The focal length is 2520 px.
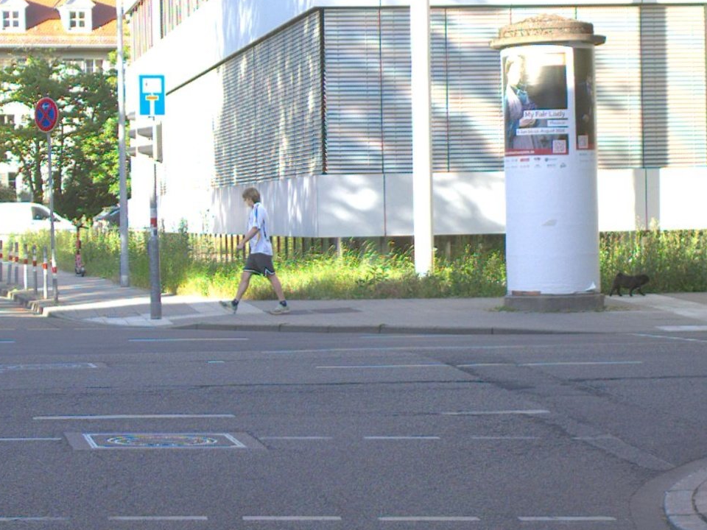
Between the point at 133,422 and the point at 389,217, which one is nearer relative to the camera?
the point at 133,422

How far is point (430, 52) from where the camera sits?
4730 cm

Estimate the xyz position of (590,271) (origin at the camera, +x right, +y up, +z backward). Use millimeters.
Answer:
(3387, -103, -36324)

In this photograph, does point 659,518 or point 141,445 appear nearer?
point 659,518

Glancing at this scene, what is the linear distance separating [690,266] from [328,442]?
24.5m

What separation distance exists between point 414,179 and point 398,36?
2.68m

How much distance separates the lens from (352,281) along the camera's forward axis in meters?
41.1

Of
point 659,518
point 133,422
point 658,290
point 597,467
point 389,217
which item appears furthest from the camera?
point 389,217

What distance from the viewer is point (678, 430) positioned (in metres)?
17.9

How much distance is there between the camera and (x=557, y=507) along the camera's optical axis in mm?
13599

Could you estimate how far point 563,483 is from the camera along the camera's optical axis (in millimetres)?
14690

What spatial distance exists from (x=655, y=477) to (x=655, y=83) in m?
33.5

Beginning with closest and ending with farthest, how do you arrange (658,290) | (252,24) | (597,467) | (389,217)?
(597,467), (658,290), (389,217), (252,24)

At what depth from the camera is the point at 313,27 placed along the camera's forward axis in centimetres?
5102

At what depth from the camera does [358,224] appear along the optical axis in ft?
154

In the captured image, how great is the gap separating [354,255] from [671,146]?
938 cm

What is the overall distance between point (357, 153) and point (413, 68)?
6.27 ft

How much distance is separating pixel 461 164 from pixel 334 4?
3.82 meters

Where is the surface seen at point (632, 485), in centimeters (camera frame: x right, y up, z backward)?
(160, -126, -1464)

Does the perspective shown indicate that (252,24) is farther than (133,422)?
Yes

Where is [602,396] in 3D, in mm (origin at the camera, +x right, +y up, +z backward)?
(2020, -1063, -20659)

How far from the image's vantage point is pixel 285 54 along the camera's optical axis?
5569cm

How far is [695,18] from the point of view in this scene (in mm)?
48089
